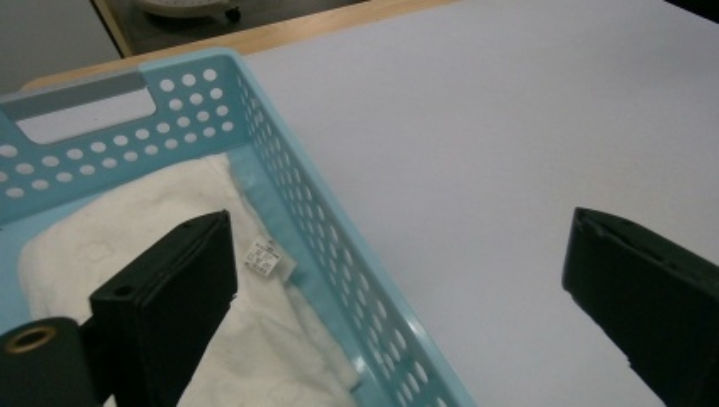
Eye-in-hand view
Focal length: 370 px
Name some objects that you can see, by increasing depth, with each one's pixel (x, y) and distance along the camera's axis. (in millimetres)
- white cloth: [270, 348]; 194 mm
- light blue plastic basket: [207, 100]; 279 mm

